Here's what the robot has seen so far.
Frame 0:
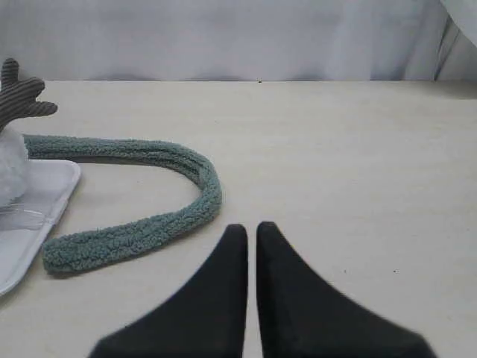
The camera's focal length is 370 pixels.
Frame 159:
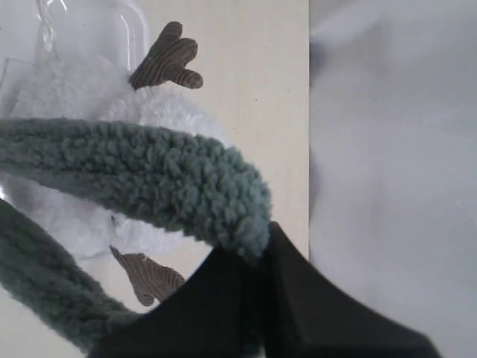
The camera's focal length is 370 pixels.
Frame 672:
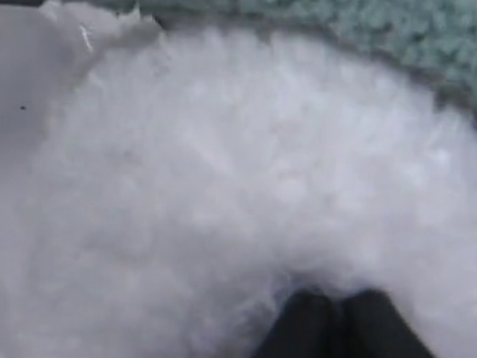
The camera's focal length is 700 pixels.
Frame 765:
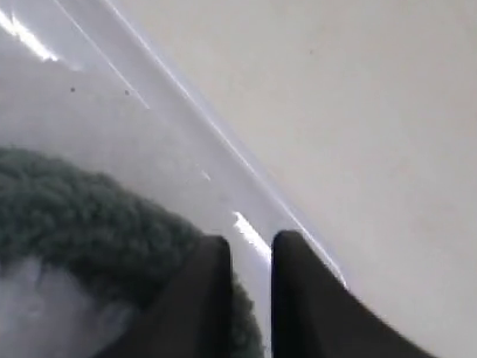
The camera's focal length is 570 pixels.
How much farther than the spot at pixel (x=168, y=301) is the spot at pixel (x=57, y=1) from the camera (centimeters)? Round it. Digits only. 15
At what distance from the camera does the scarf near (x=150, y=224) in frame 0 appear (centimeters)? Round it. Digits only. 36
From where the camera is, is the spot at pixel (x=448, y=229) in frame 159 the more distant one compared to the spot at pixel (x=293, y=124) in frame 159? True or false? False.
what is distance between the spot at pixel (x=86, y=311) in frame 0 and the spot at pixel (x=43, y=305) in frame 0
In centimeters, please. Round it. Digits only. 3
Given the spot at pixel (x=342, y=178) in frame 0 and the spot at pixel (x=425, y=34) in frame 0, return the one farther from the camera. spot at pixel (x=425, y=34) in frame 0
